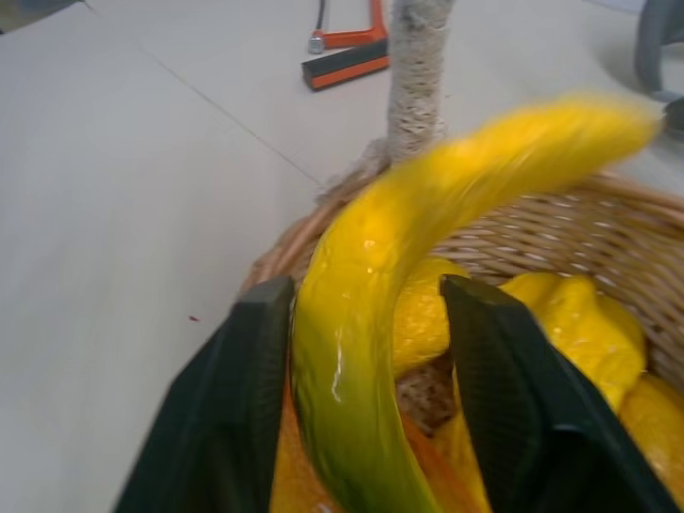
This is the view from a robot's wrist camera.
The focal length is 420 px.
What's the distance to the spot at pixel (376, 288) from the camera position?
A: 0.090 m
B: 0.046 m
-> A
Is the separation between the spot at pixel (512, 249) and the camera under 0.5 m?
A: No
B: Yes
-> B
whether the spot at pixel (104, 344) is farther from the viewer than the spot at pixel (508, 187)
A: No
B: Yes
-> B
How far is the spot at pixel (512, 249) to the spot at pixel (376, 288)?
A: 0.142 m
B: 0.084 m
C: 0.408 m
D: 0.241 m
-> A
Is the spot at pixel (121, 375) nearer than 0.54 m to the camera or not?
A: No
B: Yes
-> B
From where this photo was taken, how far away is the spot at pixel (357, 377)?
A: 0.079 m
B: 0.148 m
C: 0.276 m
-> A
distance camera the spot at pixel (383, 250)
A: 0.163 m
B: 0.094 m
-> B
